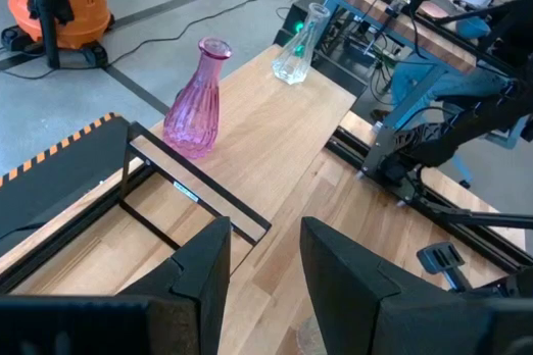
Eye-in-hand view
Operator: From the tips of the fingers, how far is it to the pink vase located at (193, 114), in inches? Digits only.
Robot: 11.8
